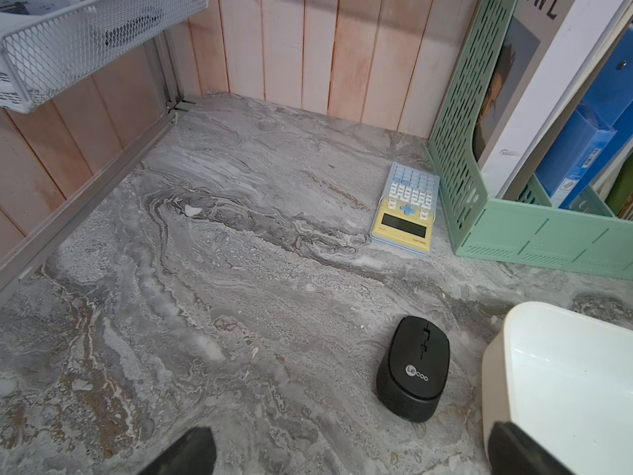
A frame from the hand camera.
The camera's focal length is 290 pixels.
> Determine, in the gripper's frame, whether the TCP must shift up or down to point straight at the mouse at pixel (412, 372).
down
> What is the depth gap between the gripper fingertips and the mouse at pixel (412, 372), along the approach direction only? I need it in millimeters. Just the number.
124
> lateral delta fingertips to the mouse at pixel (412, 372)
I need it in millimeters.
52 to the right
